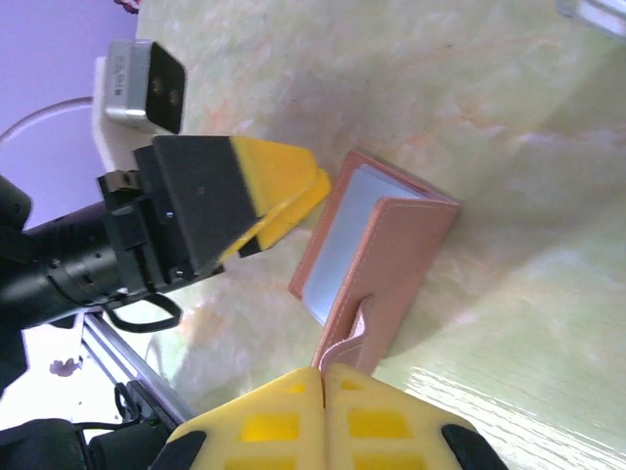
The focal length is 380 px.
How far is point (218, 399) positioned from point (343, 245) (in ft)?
0.653

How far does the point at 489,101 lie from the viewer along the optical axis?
18.5 centimetres

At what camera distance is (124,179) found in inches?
7.18

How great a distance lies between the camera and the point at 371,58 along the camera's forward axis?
0.238 metres

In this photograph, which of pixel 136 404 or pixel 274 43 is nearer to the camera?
pixel 274 43

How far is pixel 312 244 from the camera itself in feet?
0.838

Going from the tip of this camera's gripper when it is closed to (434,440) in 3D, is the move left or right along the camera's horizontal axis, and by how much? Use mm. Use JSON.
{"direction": "right", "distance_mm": 17}

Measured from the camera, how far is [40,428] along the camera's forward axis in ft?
1.047

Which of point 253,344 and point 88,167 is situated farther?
point 88,167

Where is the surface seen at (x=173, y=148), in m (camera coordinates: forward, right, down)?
(0.157, -0.059, -0.036)

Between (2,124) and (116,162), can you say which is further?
(2,124)

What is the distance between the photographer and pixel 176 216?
16.1 centimetres

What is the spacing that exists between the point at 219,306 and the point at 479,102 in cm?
26.1

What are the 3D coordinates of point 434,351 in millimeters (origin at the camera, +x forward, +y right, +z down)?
(198, 62, 60)

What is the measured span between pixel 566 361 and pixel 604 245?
0.165 feet

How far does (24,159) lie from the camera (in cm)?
52.4

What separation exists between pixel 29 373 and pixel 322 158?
0.605m

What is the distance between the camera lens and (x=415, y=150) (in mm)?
212

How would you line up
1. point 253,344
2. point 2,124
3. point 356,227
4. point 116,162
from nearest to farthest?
point 116,162
point 356,227
point 253,344
point 2,124

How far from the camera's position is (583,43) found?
159mm

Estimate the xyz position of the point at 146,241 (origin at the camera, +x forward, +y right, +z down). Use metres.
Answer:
(0.168, -0.075, 0.003)

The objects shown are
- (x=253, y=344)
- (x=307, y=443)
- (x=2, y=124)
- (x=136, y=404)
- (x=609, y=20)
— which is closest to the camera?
(x=307, y=443)

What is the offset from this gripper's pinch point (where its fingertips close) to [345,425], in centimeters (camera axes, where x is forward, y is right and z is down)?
(-2.8, 0.3, -0.4)

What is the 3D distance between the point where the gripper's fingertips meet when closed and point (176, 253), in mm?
104

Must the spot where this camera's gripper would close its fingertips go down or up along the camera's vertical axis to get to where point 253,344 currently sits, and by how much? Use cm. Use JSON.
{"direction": "down", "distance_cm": 5.0}

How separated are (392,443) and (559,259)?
0.139 m
